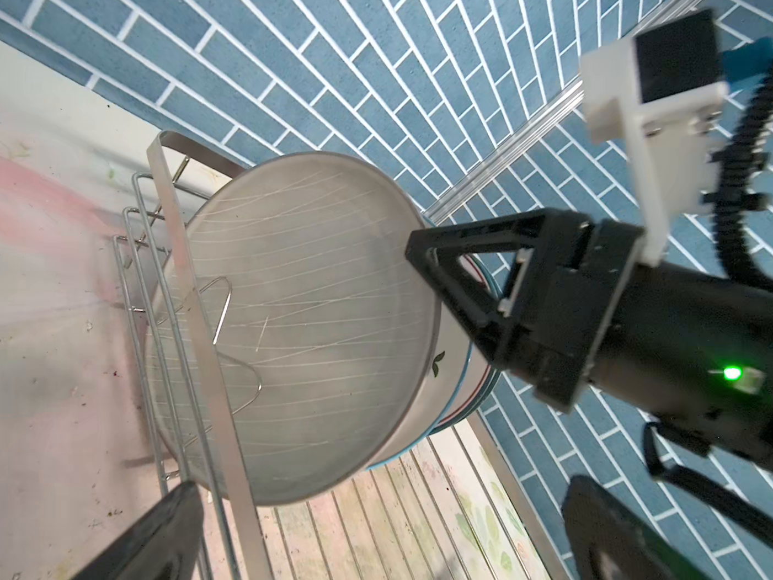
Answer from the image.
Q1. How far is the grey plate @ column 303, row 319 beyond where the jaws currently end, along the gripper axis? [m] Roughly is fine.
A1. 0.14 metres

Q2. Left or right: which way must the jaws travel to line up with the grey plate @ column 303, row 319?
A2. left

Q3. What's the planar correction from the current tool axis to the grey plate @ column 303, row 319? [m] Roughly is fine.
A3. left: 0.05 metres / down: 0.04 metres

